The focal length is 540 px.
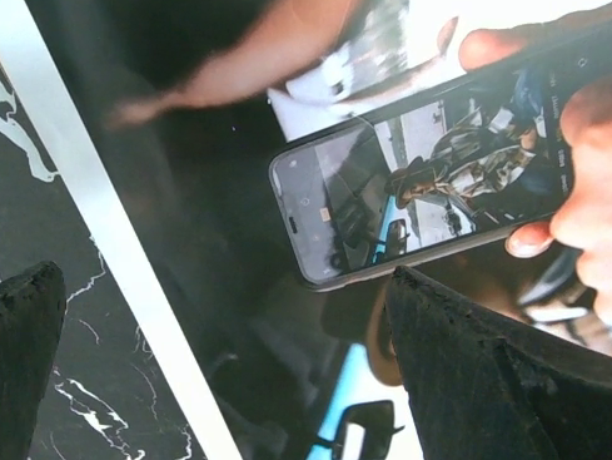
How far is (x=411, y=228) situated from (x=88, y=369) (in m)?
0.17

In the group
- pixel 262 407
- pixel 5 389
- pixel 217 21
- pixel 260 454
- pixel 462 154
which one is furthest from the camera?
pixel 260 454

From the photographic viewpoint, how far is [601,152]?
208 mm

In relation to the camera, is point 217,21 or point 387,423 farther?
point 387,423

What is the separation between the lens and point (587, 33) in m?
0.18

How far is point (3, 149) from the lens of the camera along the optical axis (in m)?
0.19

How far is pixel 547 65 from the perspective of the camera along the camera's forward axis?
7.40 inches

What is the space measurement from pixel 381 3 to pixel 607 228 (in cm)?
13.0

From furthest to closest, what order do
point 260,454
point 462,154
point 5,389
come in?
point 260,454
point 462,154
point 5,389

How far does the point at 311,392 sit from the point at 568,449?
0.20 metres

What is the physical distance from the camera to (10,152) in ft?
0.61

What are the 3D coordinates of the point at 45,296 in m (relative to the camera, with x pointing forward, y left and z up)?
(0.127, 0.064, -0.017)

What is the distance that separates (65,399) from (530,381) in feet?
0.80

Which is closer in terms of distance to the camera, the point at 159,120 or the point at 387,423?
the point at 159,120

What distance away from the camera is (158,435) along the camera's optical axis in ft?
0.93

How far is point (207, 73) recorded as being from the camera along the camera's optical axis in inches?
6.93

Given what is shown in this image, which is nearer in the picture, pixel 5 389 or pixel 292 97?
pixel 5 389

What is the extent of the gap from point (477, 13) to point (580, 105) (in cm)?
5.2

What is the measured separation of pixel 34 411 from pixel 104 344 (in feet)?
0.41

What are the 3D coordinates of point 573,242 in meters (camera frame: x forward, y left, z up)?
(0.230, -0.105, -0.005)

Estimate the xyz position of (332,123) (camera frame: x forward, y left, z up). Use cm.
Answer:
(19.1, -0.9, 3.7)

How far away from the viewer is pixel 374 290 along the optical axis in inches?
9.23

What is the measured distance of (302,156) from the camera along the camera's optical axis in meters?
0.20
